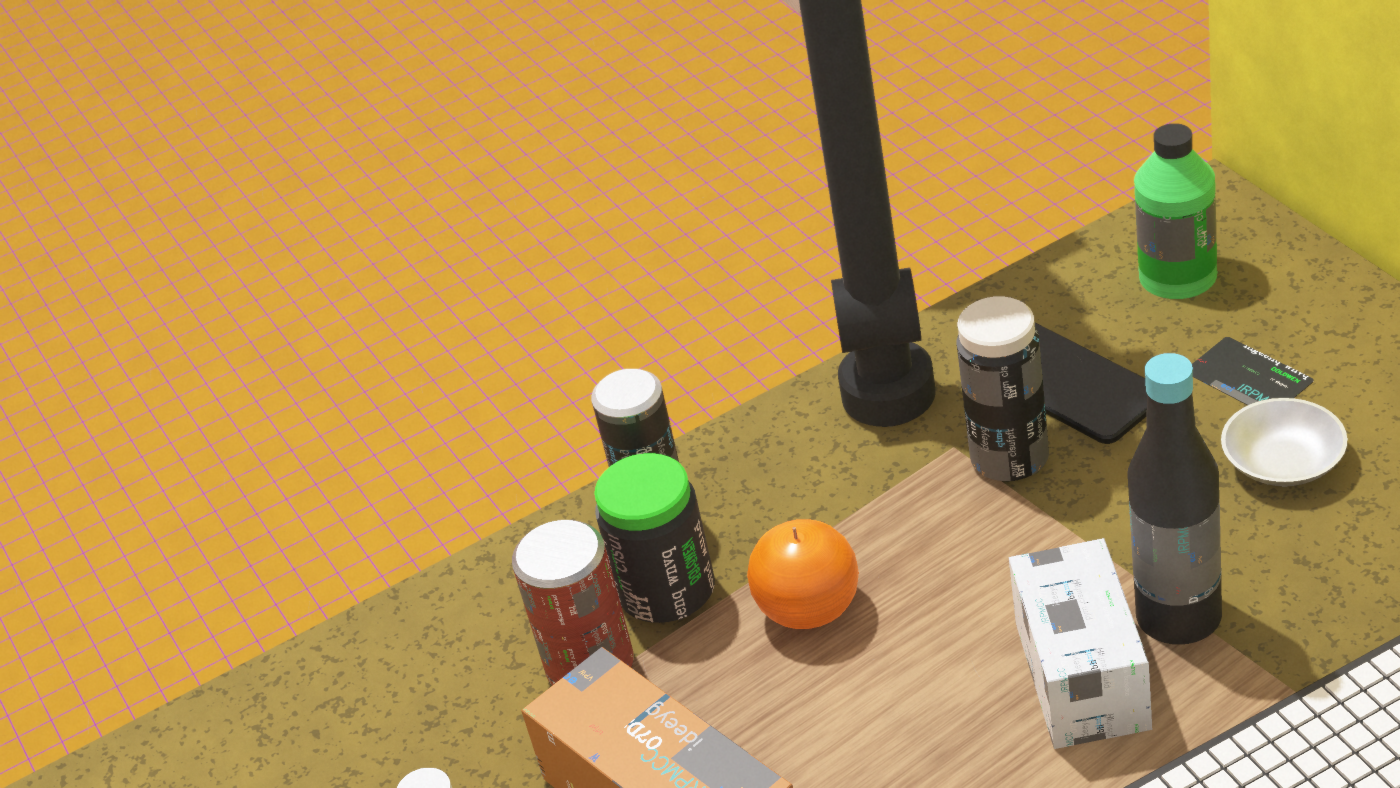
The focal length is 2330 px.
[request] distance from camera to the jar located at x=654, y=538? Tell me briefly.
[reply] The camera is 1.66m from the jar located at x=654, y=538.
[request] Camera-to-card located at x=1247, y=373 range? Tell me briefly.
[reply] I'd estimate 1.82m.
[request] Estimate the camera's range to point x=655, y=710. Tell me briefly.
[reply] Around 1.56m.
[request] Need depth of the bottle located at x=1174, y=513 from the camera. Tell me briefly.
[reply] That's 1.54m.
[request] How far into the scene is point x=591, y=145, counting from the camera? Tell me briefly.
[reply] Around 3.82m.
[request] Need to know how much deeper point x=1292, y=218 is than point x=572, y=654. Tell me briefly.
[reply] Point x=1292, y=218 is 0.31m farther back.
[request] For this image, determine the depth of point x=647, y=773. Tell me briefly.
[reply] Close to 1.52m.
